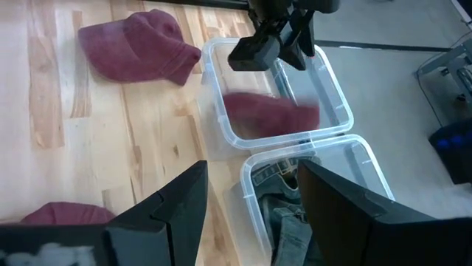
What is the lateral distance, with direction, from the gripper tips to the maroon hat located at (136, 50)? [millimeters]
192 millimeters left to line up with the maroon hat located at (136, 50).
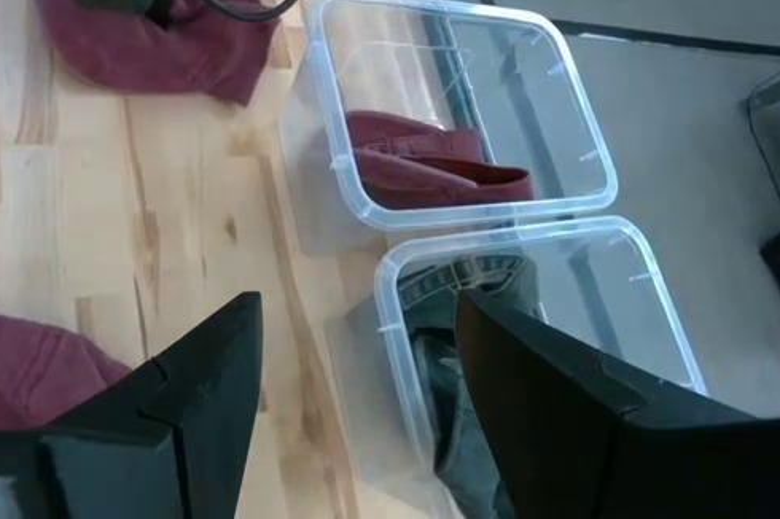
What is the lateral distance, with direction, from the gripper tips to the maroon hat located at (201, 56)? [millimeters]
120 millimeters left to line up with the maroon hat located at (201, 56).
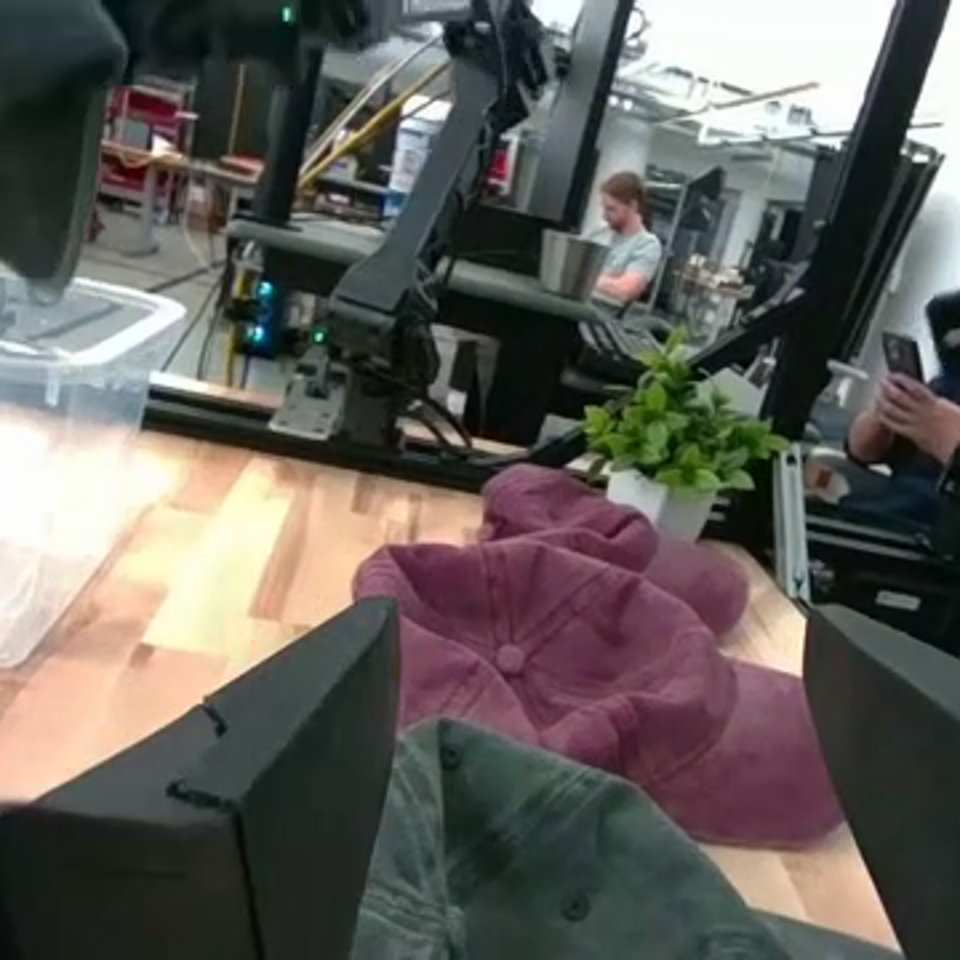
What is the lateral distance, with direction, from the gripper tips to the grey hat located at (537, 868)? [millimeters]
10 millimeters left to line up with the grey hat located at (537, 868).
